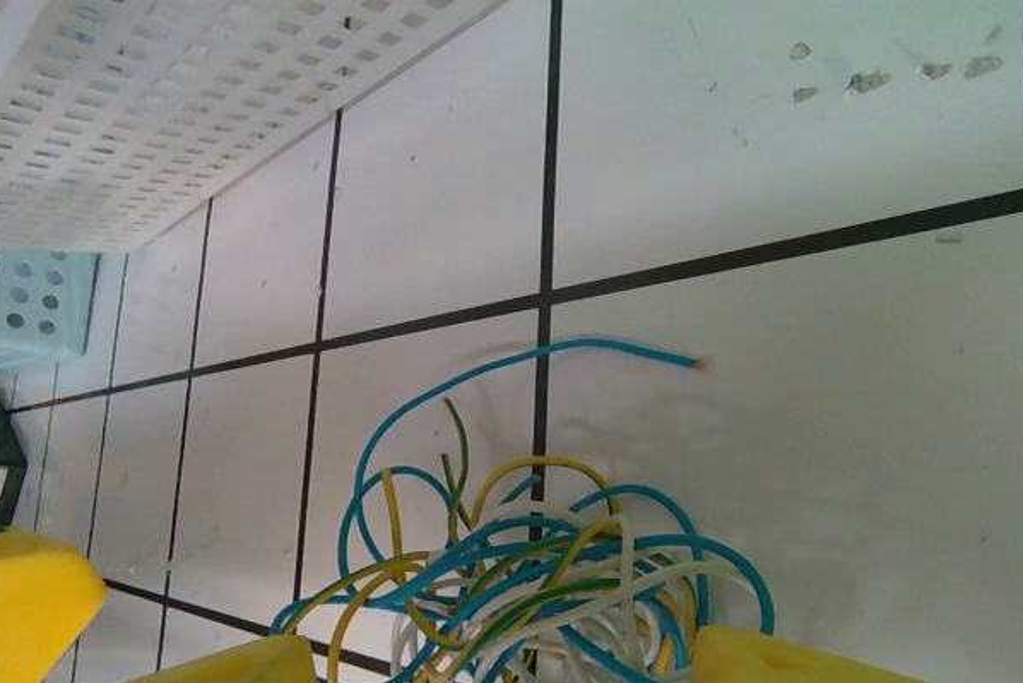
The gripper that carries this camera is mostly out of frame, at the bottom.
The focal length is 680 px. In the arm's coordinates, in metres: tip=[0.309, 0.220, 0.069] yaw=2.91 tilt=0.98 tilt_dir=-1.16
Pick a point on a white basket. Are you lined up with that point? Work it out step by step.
White basket: pixel (100, 115)
Spot straight below the gripper: (624, 651)
Error right in the image ~ -0.142 m
Error up in the image ~ 0.156 m
Image right, in the arm's axes = (cos(yaw), sin(yaw)) = (cos(2.91), sin(2.91)) = (-0.973, 0.230)
Image up, in the arm's axes = (-sin(yaw), cos(yaw)) = (-0.230, -0.973)
Move = error right * image right + error up * image up = -0.142 * (-0.973, 0.230) + 0.156 * (-0.230, -0.973) = (0.102, -0.184) m
Target = tip + move = (0.309, 0.220) + (0.102, -0.184) = (0.411, 0.036) m
Distance to move = sqrt(0.102**2 + (-0.184)**2) = 0.210 m
Lined up (within 0.02 m)? 0.210 >= 0.02, so no
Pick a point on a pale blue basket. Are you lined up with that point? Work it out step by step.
Pale blue basket: pixel (12, 307)
Spot straight below the gripper: (624, 651)
Error right in the image ~ -0.363 m
Error up in the image ~ 0.169 m
Image right, in the arm's axes = (cos(yaw), sin(yaw)) = (cos(2.91), sin(2.91)) = (-0.973, 0.230)
Image up, in the arm's axes = (-sin(yaw), cos(yaw)) = (-0.230, -0.973)
Move = error right * image right + error up * image up = -0.363 * (-0.973, 0.230) + 0.169 * (-0.230, -0.973) = (0.314, -0.248) m
Target = tip + move = (0.309, 0.220) + (0.314, -0.248) = (0.623, -0.028) m
Distance to move = sqrt(0.314**2 + (-0.248)**2) = 0.400 m
Lined up (within 0.02 m)? 0.400 >= 0.02, so no
